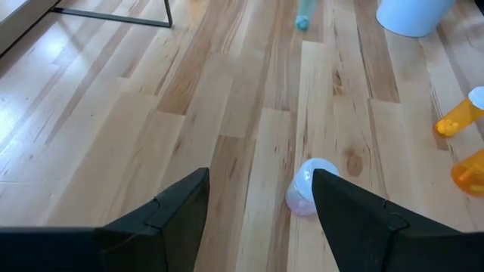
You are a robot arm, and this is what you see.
**Question:** If I nudge the small orange bottle at (x=467, y=112) horizontally to decrease its separation from the gripper, does it move right or left?
**Answer:** left

**Question:** If arms enter from the left and right edges of the photo and the nearer arm always does the grasp, should the right arm take the small orange bottle at (x=467, y=112)?
**Answer:** yes

**Question:** Would shoving the white pot at (x=411, y=17) leftward bring it closer to the middle of the picture?
**Answer:** yes

